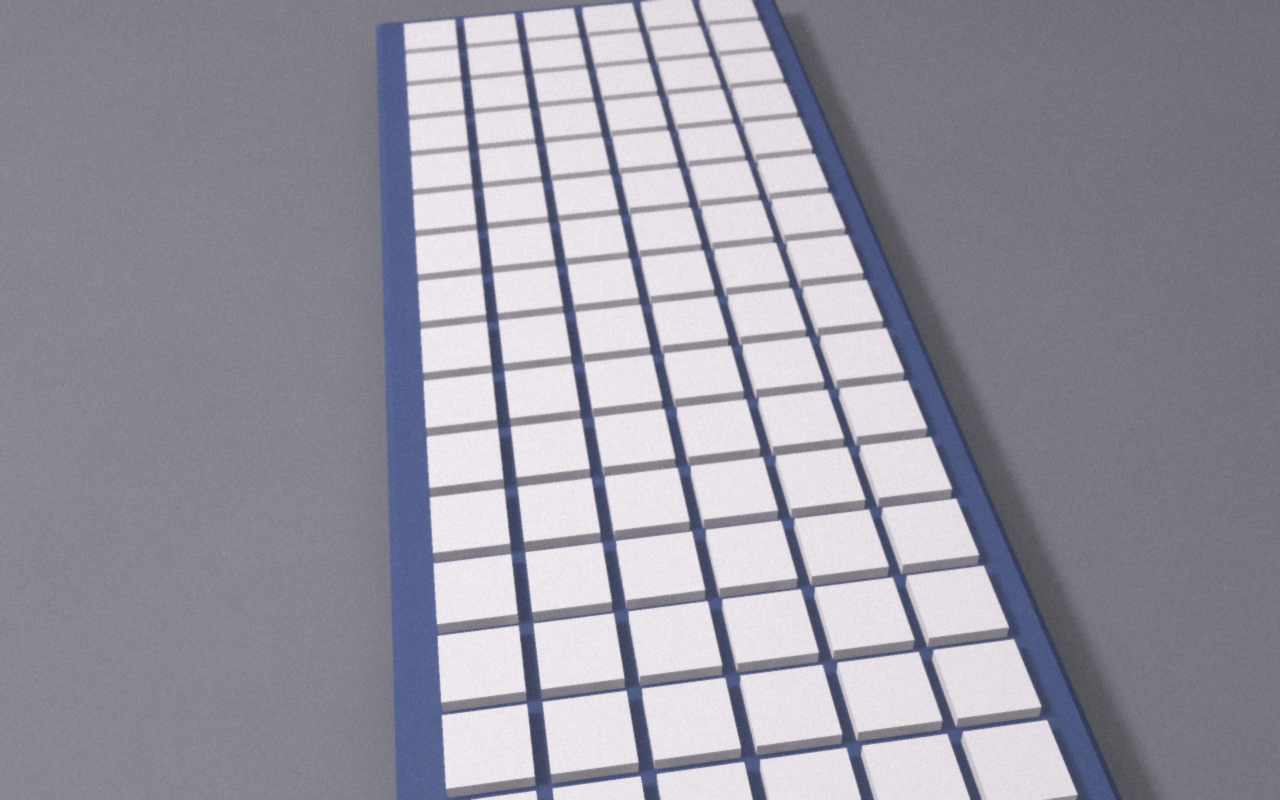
[INFO] deeper of the keyboard @ column 677, row 441 and the surface at column 762, row 223: the surface at column 762, row 223
[INFO] the surface at column 953, row 485 range from camera: 326 millimeters
[INFO] the surface at column 589, row 61 or the surface at column 352, row 515 nearer camera: the surface at column 352, row 515
[INFO] d(the keyboard @ column 677, row 441, the surface at column 352, row 515): 76 millimeters
